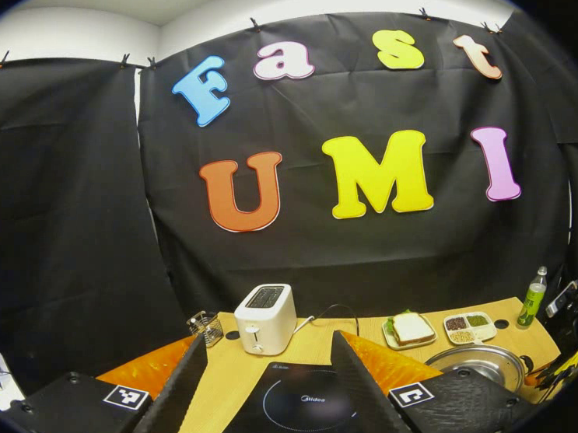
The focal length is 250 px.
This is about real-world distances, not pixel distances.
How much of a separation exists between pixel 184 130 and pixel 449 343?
1.199 m

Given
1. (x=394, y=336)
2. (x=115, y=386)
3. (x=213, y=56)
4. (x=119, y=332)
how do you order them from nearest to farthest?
(x=115, y=386) → (x=394, y=336) → (x=119, y=332) → (x=213, y=56)

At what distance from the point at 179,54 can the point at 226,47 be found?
255 mm

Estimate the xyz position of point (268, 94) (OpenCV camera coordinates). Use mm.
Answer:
(-66, -502, 797)

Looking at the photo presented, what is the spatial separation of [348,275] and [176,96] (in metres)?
1.061

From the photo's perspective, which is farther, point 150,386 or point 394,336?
point 394,336

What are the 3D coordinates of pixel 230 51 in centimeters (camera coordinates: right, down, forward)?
(-22.3, -78.0, 79.2)

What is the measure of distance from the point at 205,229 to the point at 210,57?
82.8 cm

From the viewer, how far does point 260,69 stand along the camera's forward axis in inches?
31.05

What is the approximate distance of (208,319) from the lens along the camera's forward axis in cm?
66.5

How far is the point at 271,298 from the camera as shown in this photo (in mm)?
626

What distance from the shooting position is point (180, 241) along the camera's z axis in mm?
912

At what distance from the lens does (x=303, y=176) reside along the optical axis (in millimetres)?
810

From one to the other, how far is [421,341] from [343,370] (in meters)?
0.557

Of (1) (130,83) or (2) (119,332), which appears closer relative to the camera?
(2) (119,332)

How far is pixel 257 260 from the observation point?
2.829 feet

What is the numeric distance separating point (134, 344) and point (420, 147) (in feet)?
4.365

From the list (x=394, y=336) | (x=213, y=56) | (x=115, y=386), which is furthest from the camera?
(x=213, y=56)

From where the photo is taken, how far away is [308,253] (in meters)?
0.830

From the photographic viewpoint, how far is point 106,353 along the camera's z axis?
0.604 metres

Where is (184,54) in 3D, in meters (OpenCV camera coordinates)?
(-0.454, -0.854, 0.832)

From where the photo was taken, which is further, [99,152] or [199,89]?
[199,89]

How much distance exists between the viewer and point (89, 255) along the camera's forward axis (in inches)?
26.02
